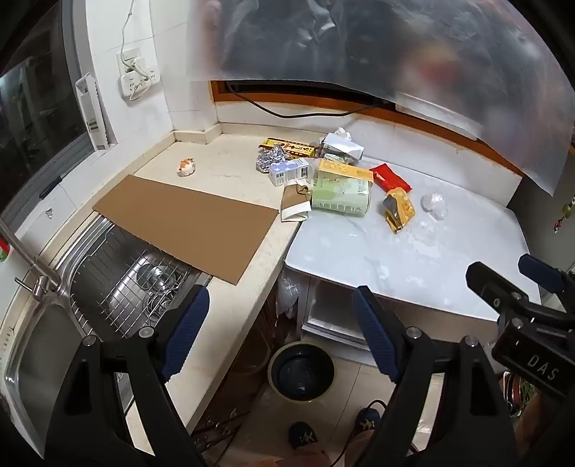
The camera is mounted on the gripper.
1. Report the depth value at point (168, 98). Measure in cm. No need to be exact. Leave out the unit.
64
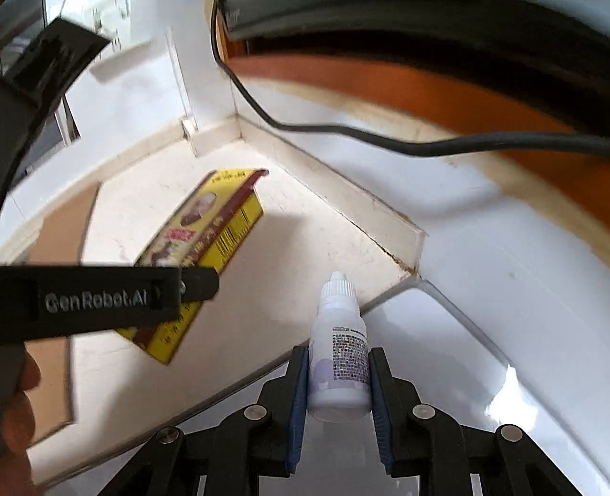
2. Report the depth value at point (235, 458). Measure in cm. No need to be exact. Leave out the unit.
5
